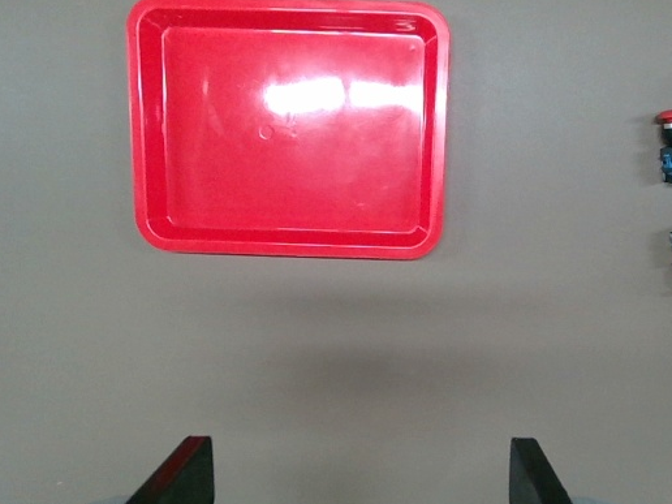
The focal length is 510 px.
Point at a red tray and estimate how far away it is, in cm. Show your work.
Position in the image: (288, 116)
Edge pixels: (131, 122), (445, 131)
Span in the image = √((445 − 131)² + (131 − 122)²) = 314 px
Actual span ≈ 33.1 cm
Distance = focal length × actual span ÷ span in the image = 510 × 33.1 ÷ 314 = 53.8 cm
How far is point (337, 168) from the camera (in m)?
0.563
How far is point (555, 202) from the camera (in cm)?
57.0
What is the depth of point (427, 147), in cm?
55.1
